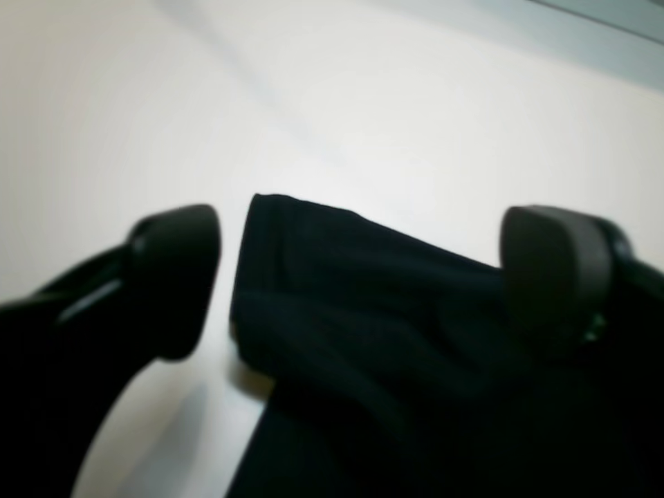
Distance of the surface at (206,381) relative to the surface at (382,151) in centimeters? Reply in plain English.
=> Estimated: 18.0 cm.
Roughly how far is the surface at (554,51) from the surface at (337,39) in the actual scene in centimeters? Reply in plain English.
=> They're about 19.7 cm apart.
the depth at the surface at (206,381) in centimeters? Reply in plain English.
=> The surface at (206,381) sits about 19.5 cm away.
Figure out whether the surface at (330,180) or the surface at (554,51) is nearer the camera. Reply in plain English.
=> Pretty sure it's the surface at (330,180).
Give the depth of the surface at (382,151) relative to the camera. I need it in centimeters. Reply in plain English.
=> 26.3 cm.
From the camera, how far is the surface at (493,34) in centimeters? Reply in plain English.
=> 32.2 cm from the camera.
